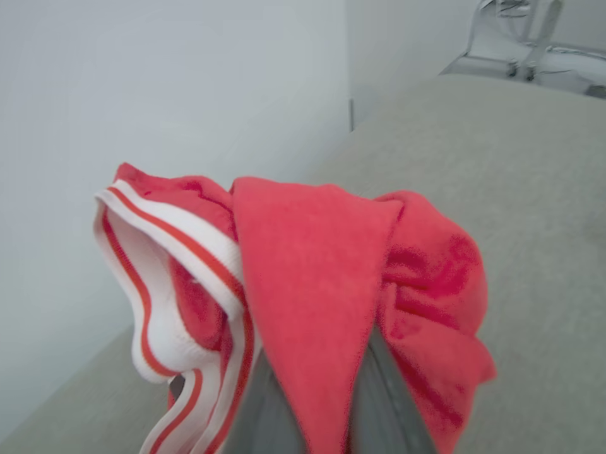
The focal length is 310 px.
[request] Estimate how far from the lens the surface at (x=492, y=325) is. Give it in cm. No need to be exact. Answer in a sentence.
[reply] The distance from the camera to the surface at (x=492, y=325) is 22 cm.
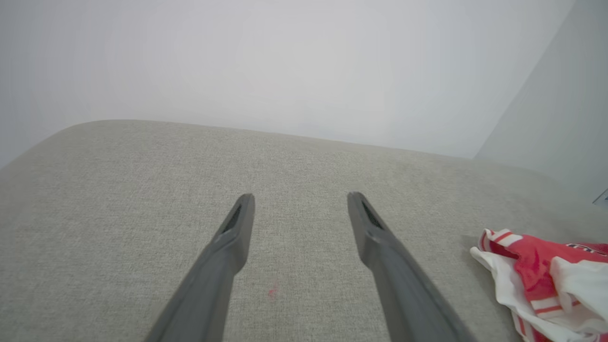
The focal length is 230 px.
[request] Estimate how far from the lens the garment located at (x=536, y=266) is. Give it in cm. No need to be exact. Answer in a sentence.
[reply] The distance from the camera to the garment located at (x=536, y=266) is 21 cm.
